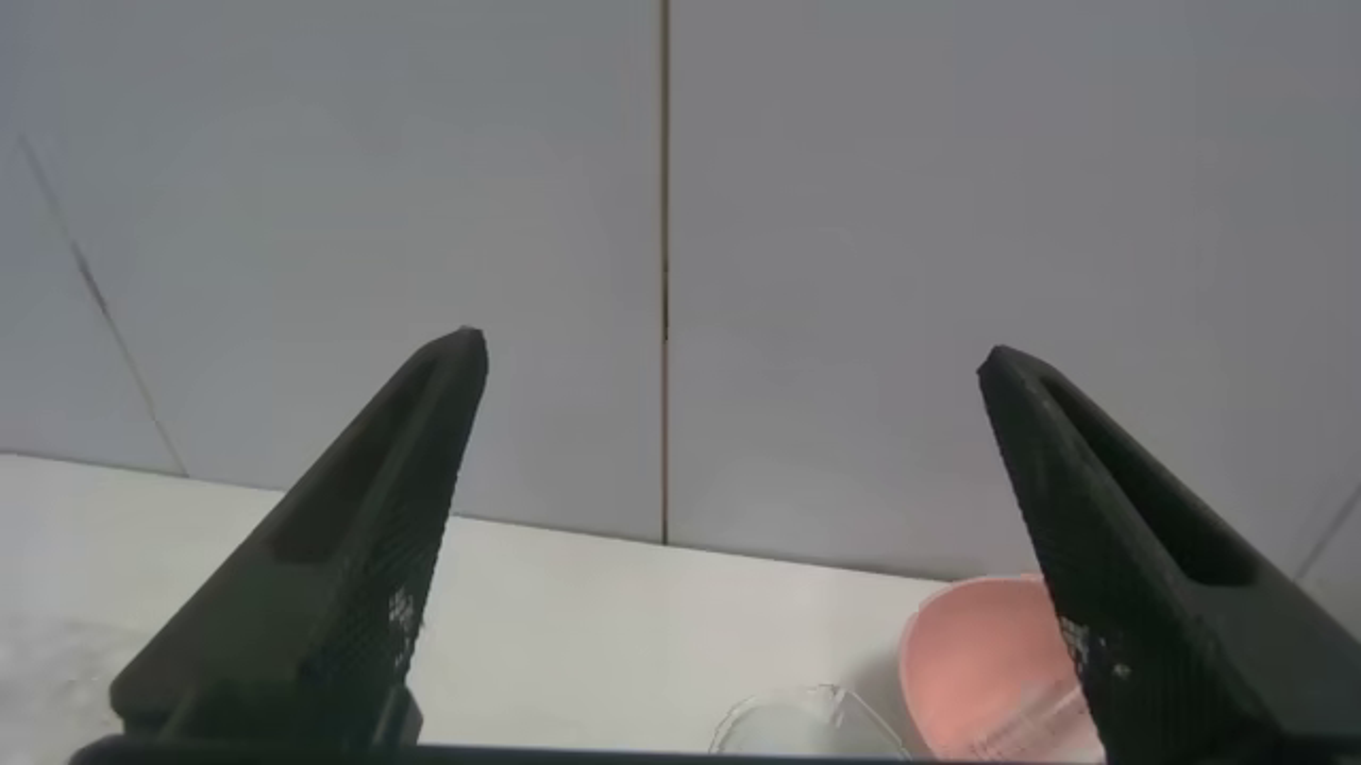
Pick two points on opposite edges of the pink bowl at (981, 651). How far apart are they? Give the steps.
Actual size ≈ 8.0 cm
Edge pixels: (946, 589), (1010, 716)
Size in the image = √((1010 − 946)² + (716 − 589)²) = 142 px
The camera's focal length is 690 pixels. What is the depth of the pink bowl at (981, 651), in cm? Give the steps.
Distance = focal length × actual size / size in the image = 690 × 8.0 / 142 = 38.9 cm
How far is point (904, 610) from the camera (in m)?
0.453
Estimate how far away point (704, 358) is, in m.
0.415
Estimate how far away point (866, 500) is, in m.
0.450
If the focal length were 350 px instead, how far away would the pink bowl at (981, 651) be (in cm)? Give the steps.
Distance = focal length × actual size / size in the image = 350 × 8.0 / 142 = 19.7 cm
